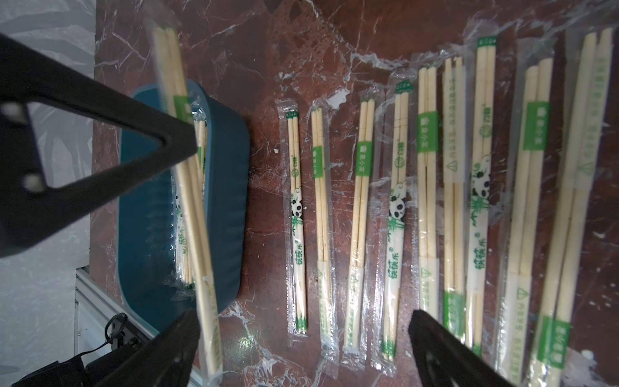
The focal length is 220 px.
[request] The gripper should point straight at the green label seen at <538, 109>. How far must it move in each in-plane direction (cm)?
[reply] 13.8 to the right, then 7.3 up
[request] How far must you still advance to be level with the green label seen at <538, 109> (cm)? Number only.
[reply] 7.4
